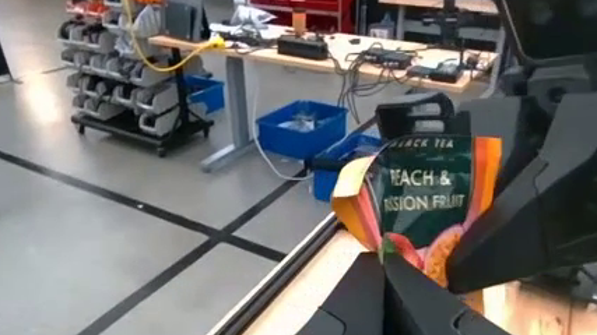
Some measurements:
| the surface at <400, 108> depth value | 21.4 centimetres |
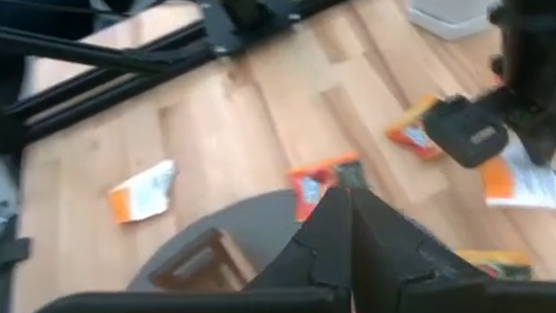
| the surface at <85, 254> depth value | 47.8 centimetres |
